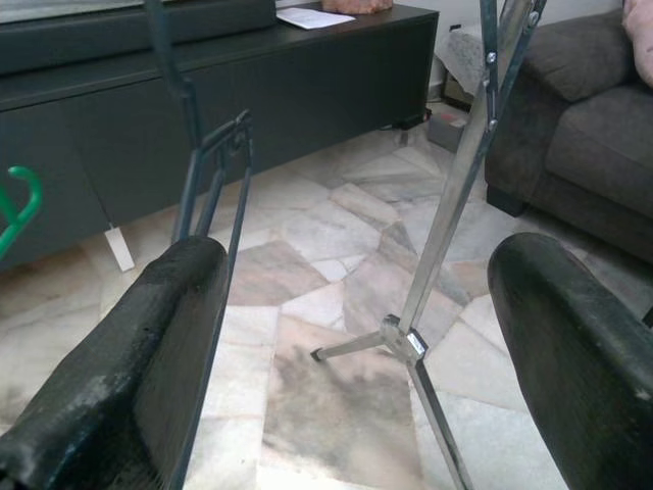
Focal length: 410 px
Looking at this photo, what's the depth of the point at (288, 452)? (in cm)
About 77.2 cm.
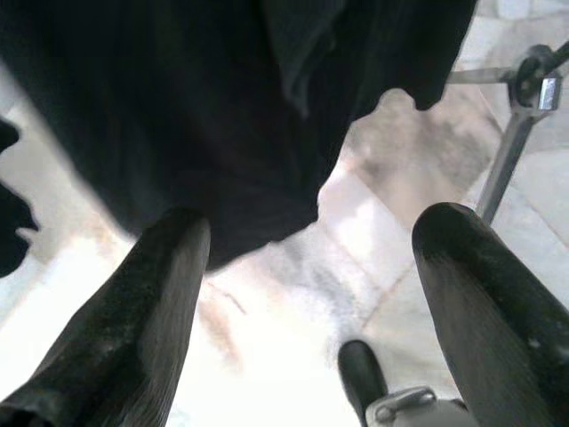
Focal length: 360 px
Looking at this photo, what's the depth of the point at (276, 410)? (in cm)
About 59.9 cm.
